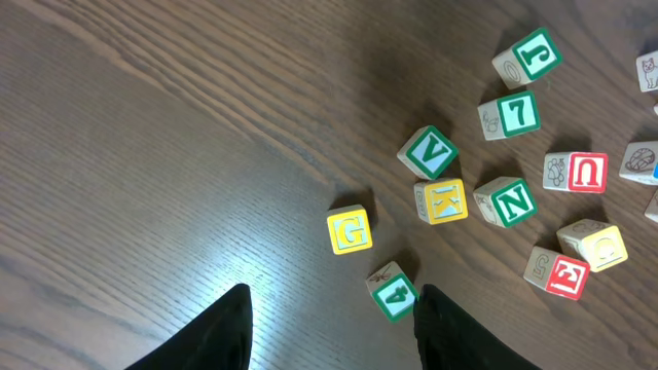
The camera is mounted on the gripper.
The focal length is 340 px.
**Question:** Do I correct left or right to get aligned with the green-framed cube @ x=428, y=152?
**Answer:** right

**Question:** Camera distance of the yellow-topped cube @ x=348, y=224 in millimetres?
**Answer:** 251 millimeters

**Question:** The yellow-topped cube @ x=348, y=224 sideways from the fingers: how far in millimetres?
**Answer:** right 13 millimeters

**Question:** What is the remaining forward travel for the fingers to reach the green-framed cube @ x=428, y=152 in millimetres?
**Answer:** 164 millimeters

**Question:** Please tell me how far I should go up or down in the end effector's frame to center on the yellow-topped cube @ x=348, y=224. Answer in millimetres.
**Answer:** down 64 millimeters

